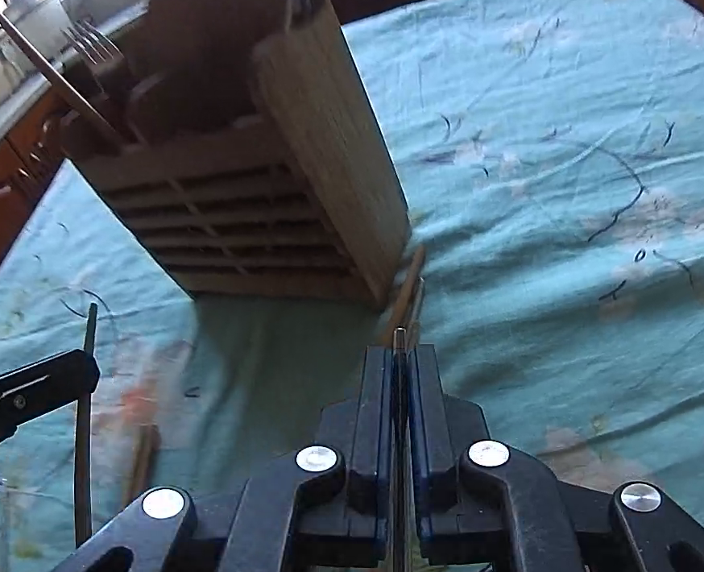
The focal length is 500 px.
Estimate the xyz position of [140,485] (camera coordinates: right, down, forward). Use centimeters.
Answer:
(-11.3, 10.8, 23.4)

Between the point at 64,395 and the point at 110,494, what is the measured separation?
0.10 meters

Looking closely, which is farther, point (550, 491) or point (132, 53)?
point (132, 53)

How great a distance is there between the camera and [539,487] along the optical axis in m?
0.07

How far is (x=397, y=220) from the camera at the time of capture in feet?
0.85

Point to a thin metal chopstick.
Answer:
(399, 483)

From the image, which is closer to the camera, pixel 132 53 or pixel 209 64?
pixel 209 64

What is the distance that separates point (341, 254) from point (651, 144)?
0.19 meters

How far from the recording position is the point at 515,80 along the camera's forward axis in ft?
1.08

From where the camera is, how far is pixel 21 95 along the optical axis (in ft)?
4.09

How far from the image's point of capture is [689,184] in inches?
8.35

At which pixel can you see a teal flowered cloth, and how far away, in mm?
(664,259), 194 mm

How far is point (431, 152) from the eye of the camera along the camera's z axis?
0.31 meters

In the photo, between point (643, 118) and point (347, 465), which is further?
point (643, 118)

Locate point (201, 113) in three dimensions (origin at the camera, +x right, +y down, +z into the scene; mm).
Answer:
(-69, -76, 207)

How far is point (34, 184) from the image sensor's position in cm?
117.5

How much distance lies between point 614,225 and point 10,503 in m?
0.41

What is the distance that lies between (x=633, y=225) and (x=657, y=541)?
201mm

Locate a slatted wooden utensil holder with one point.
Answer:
(254,193)

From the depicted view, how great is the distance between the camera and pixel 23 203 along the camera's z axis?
113.5 cm
